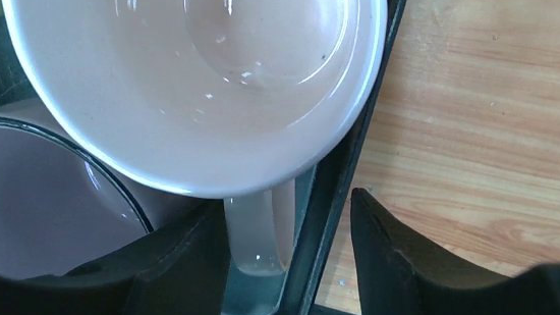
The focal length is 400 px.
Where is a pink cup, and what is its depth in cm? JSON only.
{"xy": [190, 37], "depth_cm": 16.5}
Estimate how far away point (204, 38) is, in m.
0.166
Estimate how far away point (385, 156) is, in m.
0.187
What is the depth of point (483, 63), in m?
0.167
